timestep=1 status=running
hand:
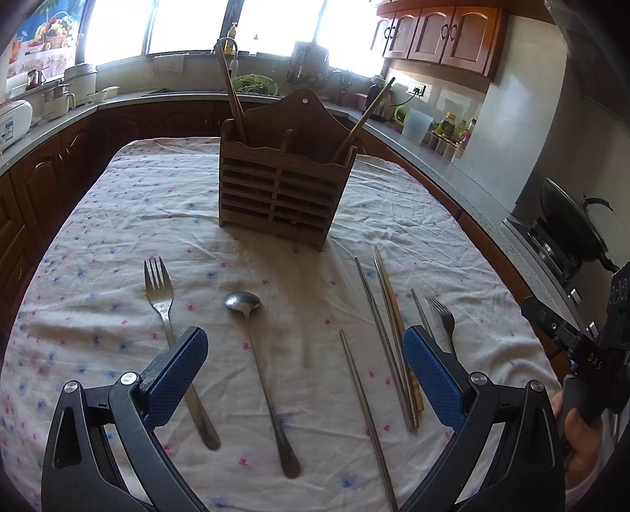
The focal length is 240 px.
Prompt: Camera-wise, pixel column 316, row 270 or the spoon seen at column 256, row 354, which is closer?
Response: The spoon seen at column 256, row 354.

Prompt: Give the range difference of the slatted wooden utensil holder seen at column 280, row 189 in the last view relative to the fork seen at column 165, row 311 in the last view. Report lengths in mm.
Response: 66 mm.

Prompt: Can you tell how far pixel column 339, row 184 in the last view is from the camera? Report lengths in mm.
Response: 253 mm.

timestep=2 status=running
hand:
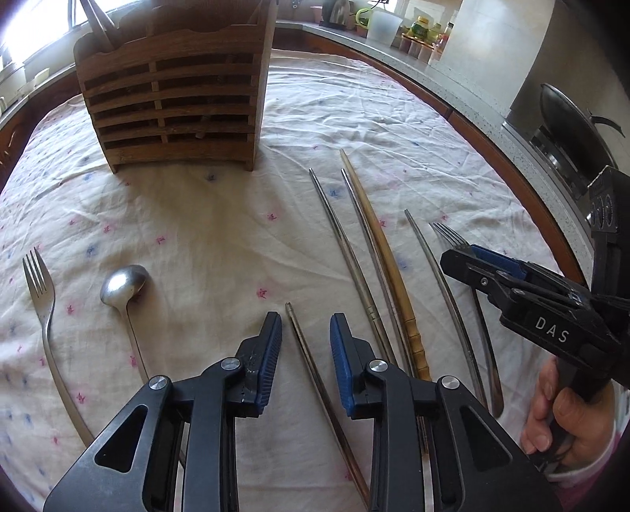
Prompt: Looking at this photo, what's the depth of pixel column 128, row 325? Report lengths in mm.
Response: 108 mm.

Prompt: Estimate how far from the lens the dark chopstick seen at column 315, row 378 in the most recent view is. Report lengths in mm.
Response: 114 mm.

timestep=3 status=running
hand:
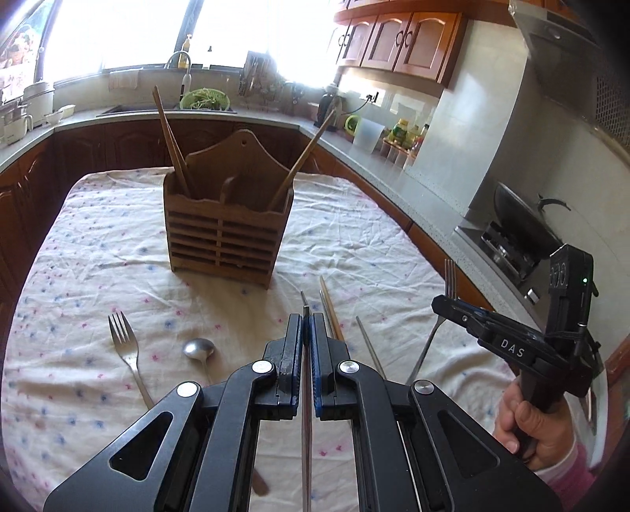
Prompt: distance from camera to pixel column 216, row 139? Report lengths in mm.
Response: 1103 mm.

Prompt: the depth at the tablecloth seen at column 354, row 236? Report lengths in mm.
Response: 501 mm.

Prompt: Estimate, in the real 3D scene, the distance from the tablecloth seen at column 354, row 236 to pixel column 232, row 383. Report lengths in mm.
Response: 462 mm.

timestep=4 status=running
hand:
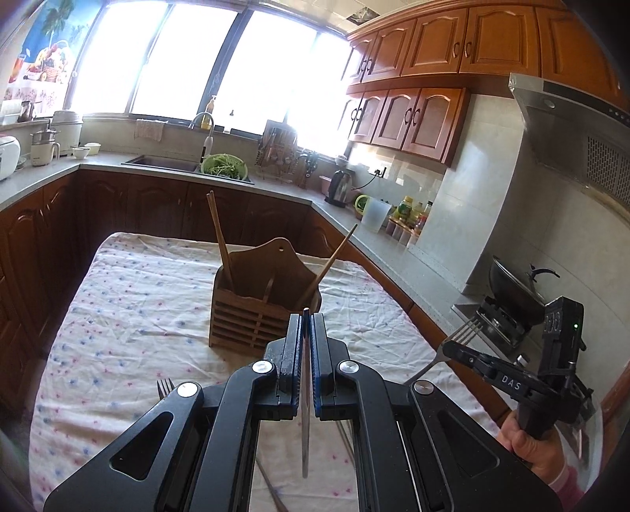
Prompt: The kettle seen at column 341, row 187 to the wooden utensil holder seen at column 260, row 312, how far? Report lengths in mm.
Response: 1322 mm.

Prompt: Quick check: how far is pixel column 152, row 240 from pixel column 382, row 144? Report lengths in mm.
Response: 1297 mm.

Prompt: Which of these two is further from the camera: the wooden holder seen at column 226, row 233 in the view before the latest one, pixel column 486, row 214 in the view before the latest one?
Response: Pixel column 486, row 214 in the view before the latest one.

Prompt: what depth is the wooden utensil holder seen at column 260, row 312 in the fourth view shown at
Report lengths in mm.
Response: 322 mm.

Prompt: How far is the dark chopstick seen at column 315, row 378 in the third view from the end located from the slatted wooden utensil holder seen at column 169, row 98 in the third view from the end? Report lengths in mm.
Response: 198 mm.

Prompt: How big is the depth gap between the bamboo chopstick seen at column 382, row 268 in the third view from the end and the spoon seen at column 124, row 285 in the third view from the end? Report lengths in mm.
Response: 41 mm.

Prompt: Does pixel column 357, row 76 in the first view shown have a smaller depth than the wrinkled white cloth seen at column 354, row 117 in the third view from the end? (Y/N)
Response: N.

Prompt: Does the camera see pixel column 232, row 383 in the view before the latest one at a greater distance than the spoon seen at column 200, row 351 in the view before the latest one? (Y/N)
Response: N.

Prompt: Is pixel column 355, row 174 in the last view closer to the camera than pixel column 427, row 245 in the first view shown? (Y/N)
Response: N.

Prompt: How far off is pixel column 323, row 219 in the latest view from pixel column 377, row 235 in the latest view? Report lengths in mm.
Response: 293 mm.

